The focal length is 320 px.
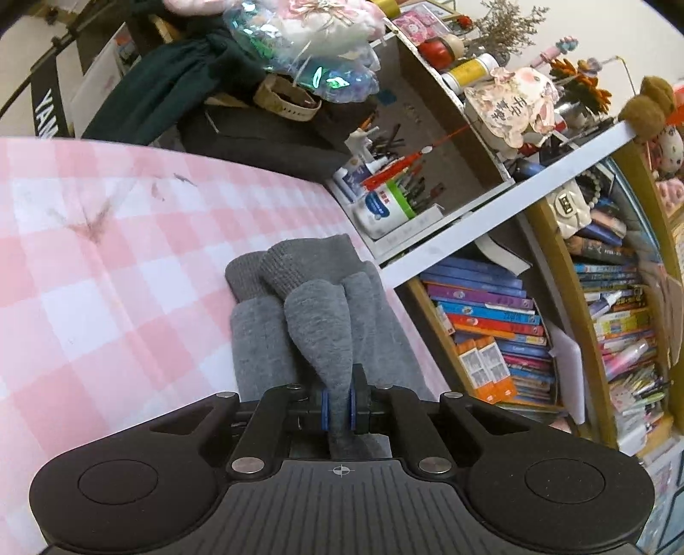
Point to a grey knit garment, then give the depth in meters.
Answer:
[265, 342], 0.143 meters

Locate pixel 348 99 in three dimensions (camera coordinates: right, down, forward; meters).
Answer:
(0.007, -0.236, 0.334)

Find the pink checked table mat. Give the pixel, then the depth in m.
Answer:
(86, 278), 0.090 m

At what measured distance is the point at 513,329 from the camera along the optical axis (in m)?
0.600

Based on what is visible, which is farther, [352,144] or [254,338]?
[352,144]

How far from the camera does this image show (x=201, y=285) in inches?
5.92

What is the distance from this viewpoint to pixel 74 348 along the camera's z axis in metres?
0.076

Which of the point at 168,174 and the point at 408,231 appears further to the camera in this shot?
the point at 408,231

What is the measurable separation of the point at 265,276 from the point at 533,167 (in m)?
0.566

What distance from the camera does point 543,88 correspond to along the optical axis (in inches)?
15.39

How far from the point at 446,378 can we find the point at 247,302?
556mm

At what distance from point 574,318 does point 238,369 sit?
69.4cm

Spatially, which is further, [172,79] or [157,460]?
[172,79]

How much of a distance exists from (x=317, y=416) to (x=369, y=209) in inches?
20.70

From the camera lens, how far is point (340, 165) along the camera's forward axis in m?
0.523

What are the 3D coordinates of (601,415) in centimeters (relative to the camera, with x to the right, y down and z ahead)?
(66.1, 31.0, 57.2)

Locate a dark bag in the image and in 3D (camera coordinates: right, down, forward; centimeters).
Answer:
[265,141], at (-8.1, -16.0, 29.9)

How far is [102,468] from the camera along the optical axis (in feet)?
0.150

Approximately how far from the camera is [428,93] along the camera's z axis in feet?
1.986

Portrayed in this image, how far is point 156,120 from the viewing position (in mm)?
223
